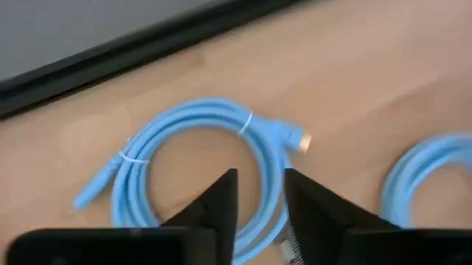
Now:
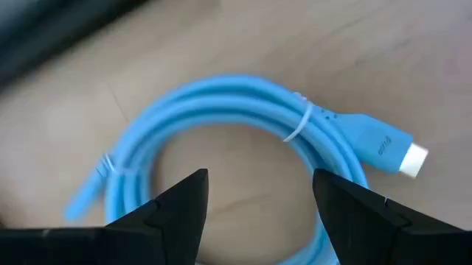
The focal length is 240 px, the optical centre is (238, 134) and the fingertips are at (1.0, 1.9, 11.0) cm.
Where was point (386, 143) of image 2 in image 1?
[290, 132]
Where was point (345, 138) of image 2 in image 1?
[270, 128]
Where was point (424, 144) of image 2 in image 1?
[309, 133]
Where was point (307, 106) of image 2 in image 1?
[250, 110]
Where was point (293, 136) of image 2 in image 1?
[244, 130]
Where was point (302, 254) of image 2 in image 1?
[254, 219]
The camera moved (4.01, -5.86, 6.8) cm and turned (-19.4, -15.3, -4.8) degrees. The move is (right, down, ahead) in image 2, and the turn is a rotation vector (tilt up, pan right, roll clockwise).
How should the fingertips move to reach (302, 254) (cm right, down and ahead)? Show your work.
Same point in image 1: (254, 219)
Lens distortion: small
Corrected for the turn = (254, 219) rotated by (19.4, 15.3, 4.8) degrees = (315, 140)
Parallax in y = 140 - 254 = -114 px
Pixels from centre = 140 - 134 = 6 px
Depth = (focal length × move down - pixels from centre × move ahead) / parallax = (240 × (-5.86) - 6 × 6.8) / (-114) = (-1406.4 - 40.8) / (-114) = -1447.2 / (-114) = 12.7 cm
Right of the camera = (x - centre x) × depth / focal length = (302 - 238) × 12.7 / 240 = 3.4 cm
Down from the camera = (y - centre y) × depth / focal length = (254 - 134) × 12.7 / 240 = 6.3 cm
Offset = (right, down, depth) - fingertips = (3.4, 6.3, 12.7) - (1.0, 1.9, 11.0) = (2.4, 4.4, 1.7) cm
Is that point where the fingertips would close? no
